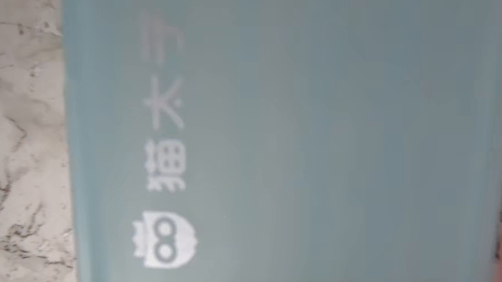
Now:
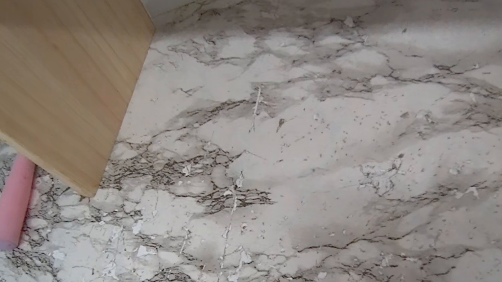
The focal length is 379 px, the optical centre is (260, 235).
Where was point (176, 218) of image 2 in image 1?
out of view
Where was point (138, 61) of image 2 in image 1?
out of view
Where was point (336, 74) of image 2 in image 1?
out of view
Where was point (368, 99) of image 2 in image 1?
out of view
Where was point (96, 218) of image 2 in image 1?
out of view
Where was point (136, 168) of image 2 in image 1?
out of view
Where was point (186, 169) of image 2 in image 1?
out of view
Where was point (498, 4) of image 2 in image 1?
out of view
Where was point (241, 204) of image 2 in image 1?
out of view
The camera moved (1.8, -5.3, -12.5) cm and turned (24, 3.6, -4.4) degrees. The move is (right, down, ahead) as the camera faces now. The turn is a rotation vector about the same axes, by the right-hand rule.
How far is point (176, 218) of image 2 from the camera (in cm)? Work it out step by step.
Match in image 1: out of view, so can't triangulate
Depth by eye ≈ 33.6 cm
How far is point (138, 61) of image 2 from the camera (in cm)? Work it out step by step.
Match in image 1: out of view, so can't triangulate
Depth by eye ≈ 40.6 cm
